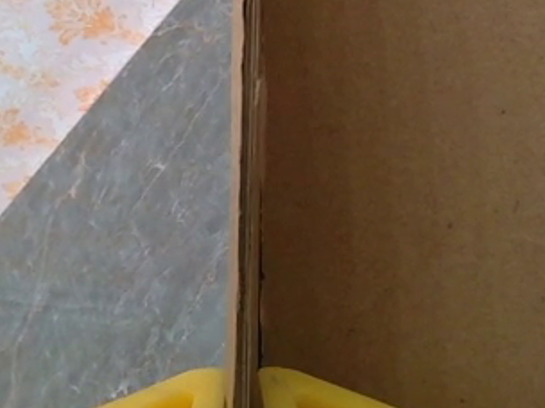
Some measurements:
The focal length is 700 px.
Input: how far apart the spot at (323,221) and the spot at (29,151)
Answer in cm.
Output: Approx. 54.6 centimeters.
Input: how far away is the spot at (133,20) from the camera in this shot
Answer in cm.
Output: Approx. 50.4 centimeters.
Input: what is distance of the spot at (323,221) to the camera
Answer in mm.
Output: Approx. 104 millimeters.
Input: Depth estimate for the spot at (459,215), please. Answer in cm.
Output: Approx. 9.5 centimeters.
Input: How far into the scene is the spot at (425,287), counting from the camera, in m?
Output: Approx. 0.096 meters.
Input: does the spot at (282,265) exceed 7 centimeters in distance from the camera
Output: Yes.
